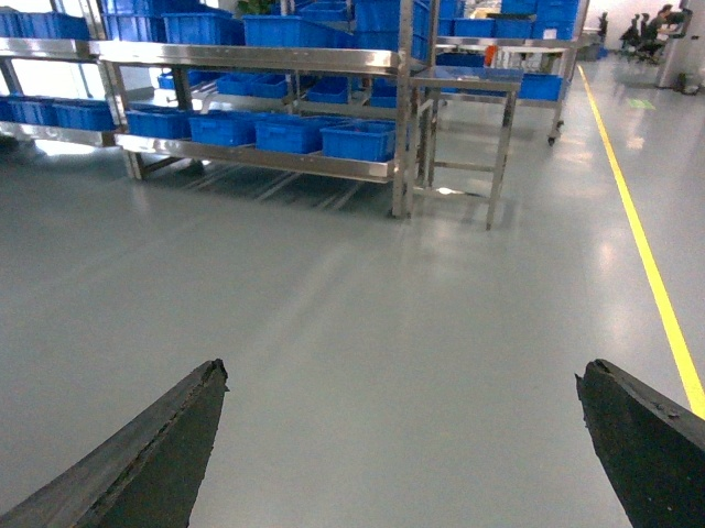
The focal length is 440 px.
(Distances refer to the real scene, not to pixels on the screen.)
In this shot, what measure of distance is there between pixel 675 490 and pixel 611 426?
1.5 cm

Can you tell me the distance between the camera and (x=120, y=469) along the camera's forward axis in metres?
0.067

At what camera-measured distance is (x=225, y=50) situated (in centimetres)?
232.6

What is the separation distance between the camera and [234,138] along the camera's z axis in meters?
2.599

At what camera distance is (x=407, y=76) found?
7.227 feet

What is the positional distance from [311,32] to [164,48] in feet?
2.736

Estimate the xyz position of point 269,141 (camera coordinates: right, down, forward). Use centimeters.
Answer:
(-53.0, -77.2, 257.5)

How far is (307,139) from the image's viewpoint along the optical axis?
2.558 metres

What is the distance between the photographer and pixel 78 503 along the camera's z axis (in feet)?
0.200

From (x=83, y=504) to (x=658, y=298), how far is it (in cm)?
226.1

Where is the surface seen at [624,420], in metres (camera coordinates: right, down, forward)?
(0.051, 0.028, 0.085)

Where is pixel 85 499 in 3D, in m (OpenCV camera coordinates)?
(-0.038, 0.032, 0.061)

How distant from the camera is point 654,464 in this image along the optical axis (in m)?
0.078

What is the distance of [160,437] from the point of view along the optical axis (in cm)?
7.4

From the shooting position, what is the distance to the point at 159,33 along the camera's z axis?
2.496 metres

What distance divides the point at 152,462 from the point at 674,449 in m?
0.086
